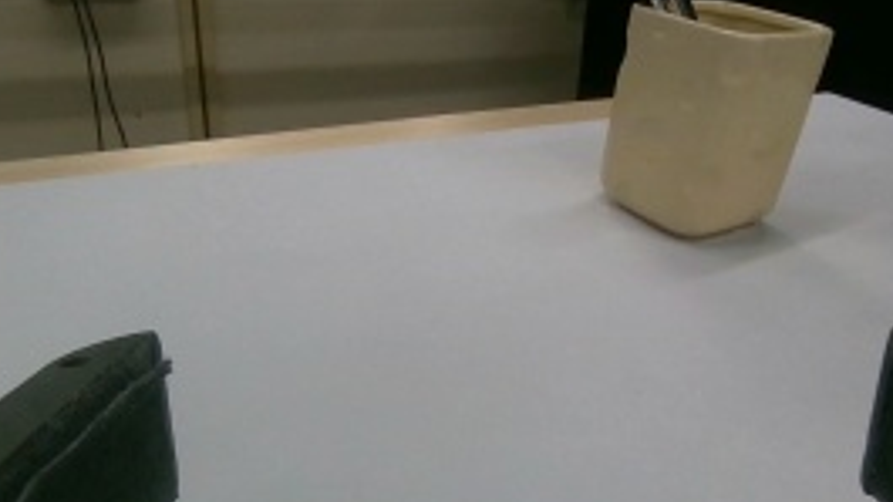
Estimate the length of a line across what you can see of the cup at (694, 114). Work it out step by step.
Real span ≈ 9.4 cm
Edges: (616, 94), (792, 141)
Span in pixels = sqrt((792 - 616)^2 + (141 - 94)^2) = 182 px
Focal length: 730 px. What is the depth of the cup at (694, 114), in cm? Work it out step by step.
Depth = focal length * real span / span in pixels = 730 * 9.4 / 182 = 37.7 cm
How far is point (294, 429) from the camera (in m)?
0.247
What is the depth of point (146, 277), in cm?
32.0
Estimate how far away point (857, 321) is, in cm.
33.6
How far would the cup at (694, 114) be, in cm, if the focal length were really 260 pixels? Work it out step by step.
Depth = focal length * real span / span in pixels = 260 * 9.4 / 182 = 13.4 cm
